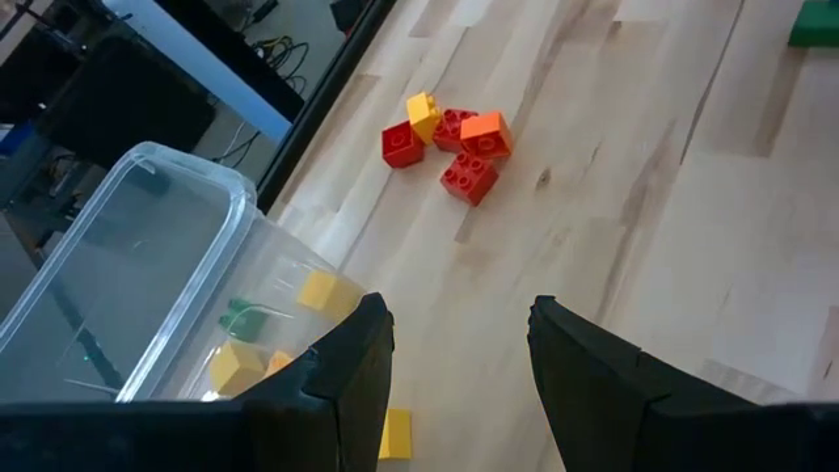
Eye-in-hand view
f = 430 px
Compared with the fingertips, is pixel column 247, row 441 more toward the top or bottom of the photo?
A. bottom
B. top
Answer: A. bottom
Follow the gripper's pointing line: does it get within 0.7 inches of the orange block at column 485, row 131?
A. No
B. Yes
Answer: A. No
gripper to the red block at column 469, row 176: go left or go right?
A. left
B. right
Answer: B. right
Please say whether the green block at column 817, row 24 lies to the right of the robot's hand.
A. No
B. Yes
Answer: B. Yes
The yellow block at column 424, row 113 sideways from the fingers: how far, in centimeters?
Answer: left 1.0 centimeters
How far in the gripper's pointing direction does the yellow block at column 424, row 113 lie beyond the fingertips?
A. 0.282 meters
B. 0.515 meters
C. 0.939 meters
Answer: A. 0.282 meters
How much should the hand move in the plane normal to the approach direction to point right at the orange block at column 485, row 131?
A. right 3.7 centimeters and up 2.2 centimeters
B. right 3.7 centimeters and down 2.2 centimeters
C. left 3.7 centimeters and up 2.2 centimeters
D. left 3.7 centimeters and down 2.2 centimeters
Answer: A. right 3.7 centimeters and up 2.2 centimeters
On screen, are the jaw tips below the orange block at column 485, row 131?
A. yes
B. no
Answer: A. yes
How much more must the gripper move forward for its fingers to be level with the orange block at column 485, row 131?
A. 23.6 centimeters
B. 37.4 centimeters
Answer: A. 23.6 centimeters
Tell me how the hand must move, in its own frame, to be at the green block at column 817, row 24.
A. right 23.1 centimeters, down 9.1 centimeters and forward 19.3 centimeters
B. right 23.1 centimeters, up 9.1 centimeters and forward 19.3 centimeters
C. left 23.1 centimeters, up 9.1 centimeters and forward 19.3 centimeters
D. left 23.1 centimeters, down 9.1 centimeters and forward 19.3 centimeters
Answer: B. right 23.1 centimeters, up 9.1 centimeters and forward 19.3 centimeters
